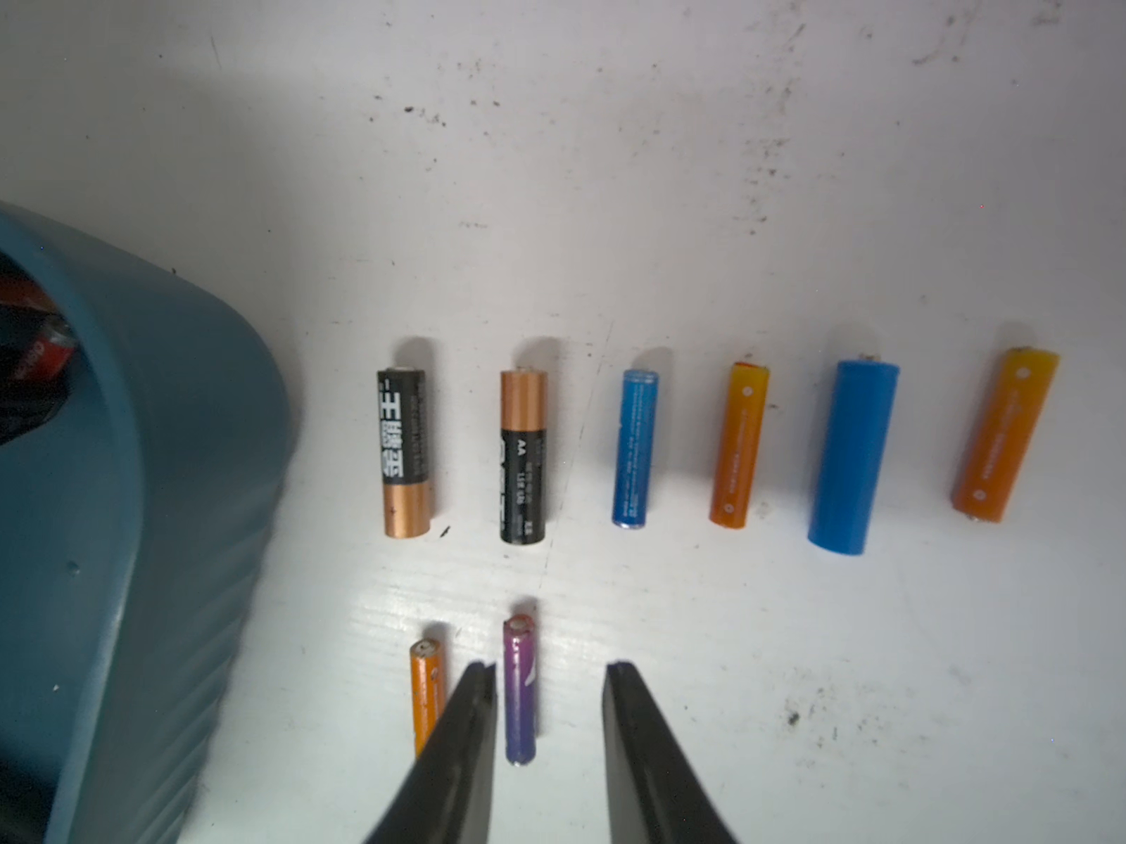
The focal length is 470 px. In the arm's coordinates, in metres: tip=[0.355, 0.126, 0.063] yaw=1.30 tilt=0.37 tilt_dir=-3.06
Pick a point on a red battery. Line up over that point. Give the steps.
Red battery: pixel (41, 364)
Where the gripper would land: (563, 567)
Offset right in the image ≈ -0.169 m
Offset up in the image ≈ 0.059 m
Image right, in the arm's axes = (cos(yaw), sin(yaw)) = (cos(1.30), sin(1.30)) = (0.267, 0.964)
Image up, in the arm's axes = (-sin(yaw), cos(yaw)) = (-0.964, 0.267)
Move = offset right × image right + offset up × image up = -0.169 × (0.267, 0.964) + 0.059 × (-0.964, 0.267) = (-0.102, -0.147) m
New position = tip + move = (0.355, 0.126) + (-0.102, -0.147) = (0.253, -0.021) m
Length of the move = √((-0.102)² + (-0.147)²) = 0.179 m
Already lined up (within 0.02 m)? 0.179 ≥ 0.02, so no
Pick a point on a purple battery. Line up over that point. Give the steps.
Purple battery: pixel (520, 628)
Where the gripper would land: (563, 567)
Offset right in the image ≈ -0.014 m
Offset up in the image ≈ -0.018 m
Image right, in the arm's axes = (cos(yaw), sin(yaw)) = (cos(1.30), sin(1.30)) = (0.267, 0.964)
Image up, in the arm's axes = (-sin(yaw), cos(yaw)) = (-0.964, 0.267)
Move = offset right × image right + offset up × image up = -0.014 × (0.267, 0.964) + (-0.018) × (-0.964, 0.267) = (0.014, -0.018) m
New position = tip + move = (0.355, 0.126) + (0.014, -0.018) = (0.369, 0.108) m
Length of the move = √(0.014² + (-0.018)²) = 0.023 m
Already lined up (within 0.02 m)? 0.023 ≥ 0.02, so no
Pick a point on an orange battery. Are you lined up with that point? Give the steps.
Orange battery: pixel (1017, 394)
Where the gripper would land: (563, 567)
Offset right in the image ≈ 0.118 m
Offset up in the image ≈ 0.054 m
Image right, in the arm's axes = (cos(yaw), sin(yaw)) = (cos(1.30), sin(1.30)) = (0.267, 0.964)
Image up, in the arm's axes = (-sin(yaw), cos(yaw)) = (-0.964, 0.267)
Move = offset right × image right + offset up × image up = 0.118 × (0.267, 0.964) + 0.054 × (-0.964, 0.267) = (-0.021, 0.128) m
New position = tip + move = (0.355, 0.126) + (-0.021, 0.128) = (0.334, 0.254) m
Length of the move = √((-0.021)² + 0.128²) = 0.130 m
Lined up (within 0.02 m)? 0.130 ≥ 0.02, so no
